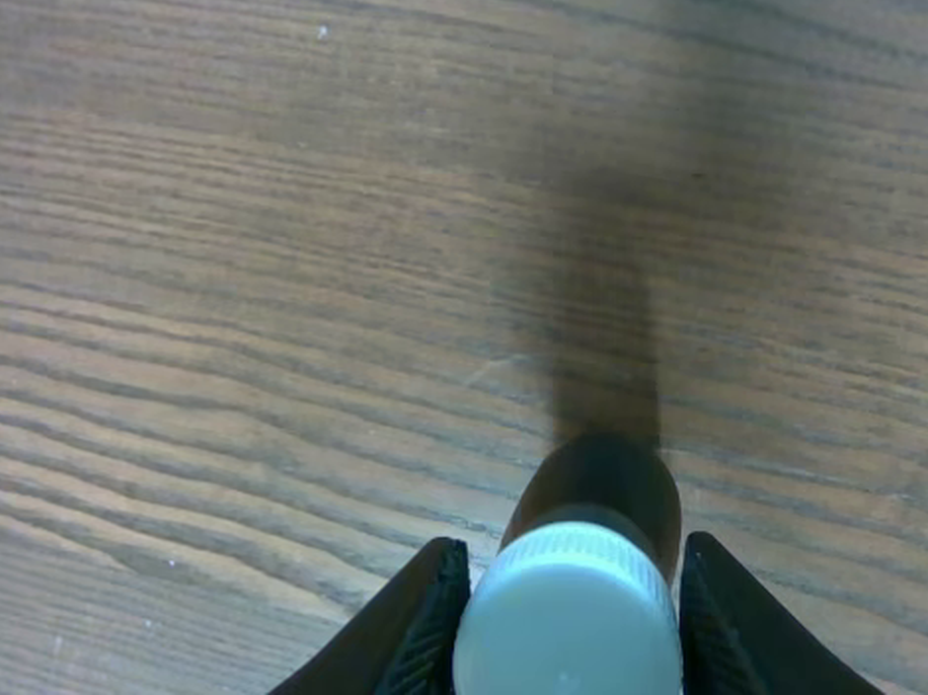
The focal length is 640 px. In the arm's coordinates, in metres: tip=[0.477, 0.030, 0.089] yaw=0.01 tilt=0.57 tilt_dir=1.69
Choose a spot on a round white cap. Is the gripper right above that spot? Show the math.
Round white cap: pixel (567, 632)
Where the gripper would land: (551, 568)
Error right in the image ~ 0.004 m
Error up in the image ~ -0.001 m
Image right, in the arm's axes = (cos(yaw), sin(yaw)) = (cos(0.01), sin(0.01)) = (1.000, 0.010)
Image up, in the arm's axes = (-sin(yaw), cos(yaw)) = (-0.010, 1.000)
Move = error right * image right + error up * image up = 0.004 * (1.000, 0.010) + (-0.001) * (-0.010, 1.000) = (0.004, -0.001) m
New position = tip + move = (0.477, 0.030) + (0.004, -0.001) = (0.481, 0.029) m
Distance to move = sqrt(0.004**2 + (-0.001)**2) = 0.004 m
Lined up (within 0.02 m)? 0.004 < 0.02, so yes
